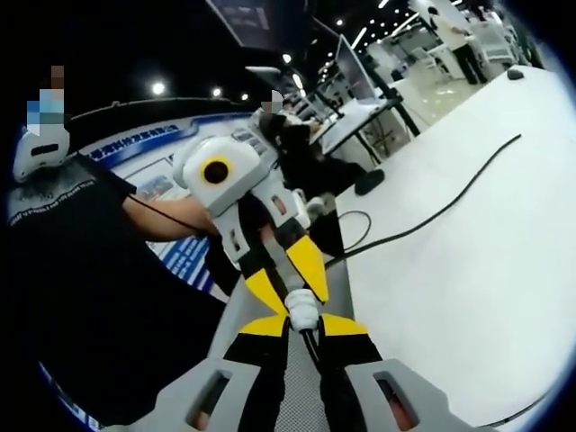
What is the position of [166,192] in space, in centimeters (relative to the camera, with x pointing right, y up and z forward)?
(-112.7, 27.1, 135.3)

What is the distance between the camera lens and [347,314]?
0.288m

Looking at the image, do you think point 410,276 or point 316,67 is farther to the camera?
point 316,67

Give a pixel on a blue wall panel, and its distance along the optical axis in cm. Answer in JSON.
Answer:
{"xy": [171, 193], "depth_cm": 138.9}

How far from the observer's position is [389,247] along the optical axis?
30.9cm

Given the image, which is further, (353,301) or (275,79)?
(275,79)

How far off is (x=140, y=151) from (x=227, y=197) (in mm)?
1871

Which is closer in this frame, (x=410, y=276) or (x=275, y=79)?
(x=410, y=276)

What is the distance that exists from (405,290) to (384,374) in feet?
0.738

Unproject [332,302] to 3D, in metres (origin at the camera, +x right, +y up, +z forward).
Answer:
(0.064, -0.140, 0.310)

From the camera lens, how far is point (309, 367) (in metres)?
0.211

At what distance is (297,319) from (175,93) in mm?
2763

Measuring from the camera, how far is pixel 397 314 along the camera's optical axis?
0.211m

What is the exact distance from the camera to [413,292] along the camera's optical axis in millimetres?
214

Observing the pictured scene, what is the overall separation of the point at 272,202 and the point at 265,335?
0.117m

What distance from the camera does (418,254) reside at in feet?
0.818

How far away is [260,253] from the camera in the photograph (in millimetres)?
162

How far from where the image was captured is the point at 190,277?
1315 millimetres
